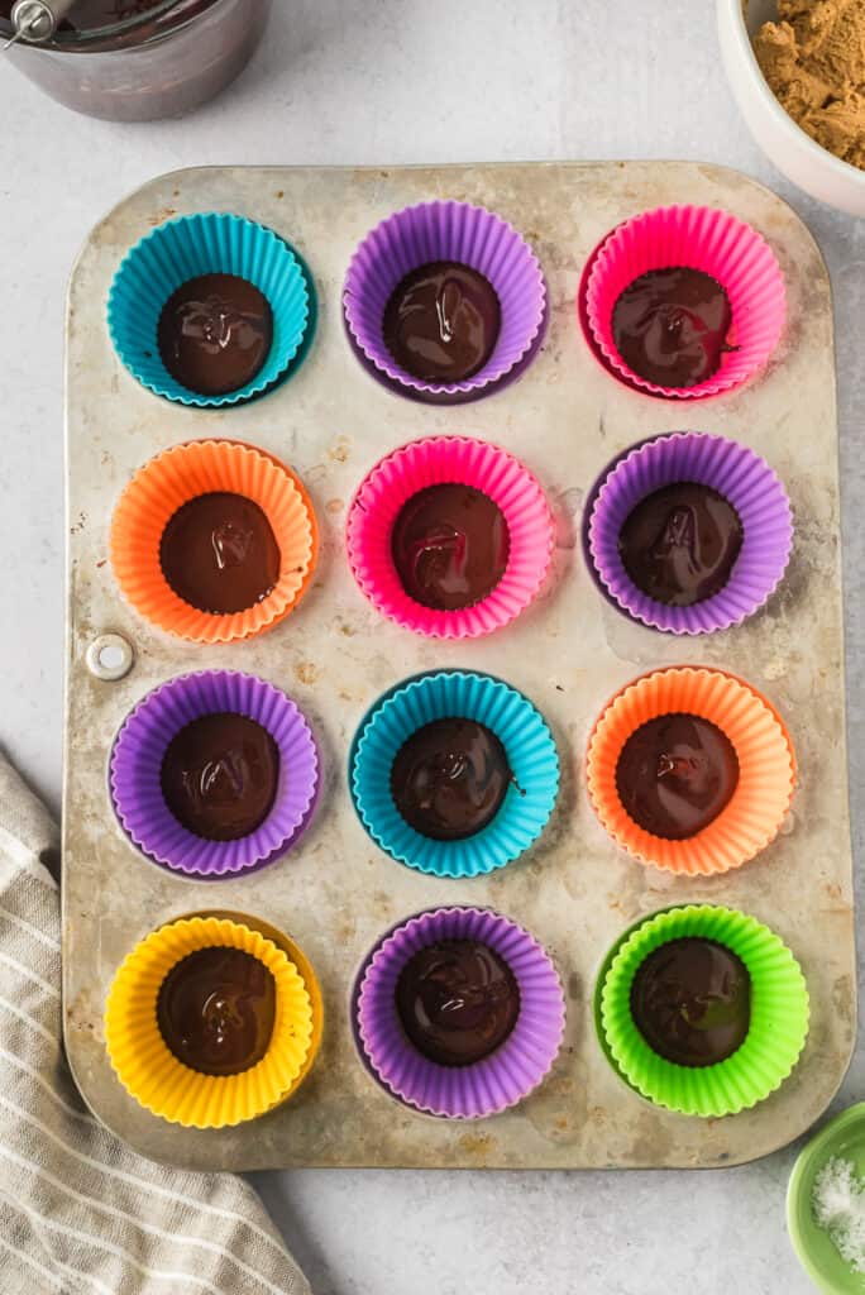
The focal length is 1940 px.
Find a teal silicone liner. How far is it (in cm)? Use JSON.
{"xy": [507, 731], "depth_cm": 66.4}
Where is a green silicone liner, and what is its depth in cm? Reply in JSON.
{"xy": [763, 1031], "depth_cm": 65.5}
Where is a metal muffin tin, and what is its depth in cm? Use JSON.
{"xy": [522, 651], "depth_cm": 66.1}
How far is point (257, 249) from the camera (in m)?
0.666
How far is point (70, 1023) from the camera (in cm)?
66.2
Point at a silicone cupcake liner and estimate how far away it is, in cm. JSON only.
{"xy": [152, 753], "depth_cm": 66.2}
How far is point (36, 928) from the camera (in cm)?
67.4
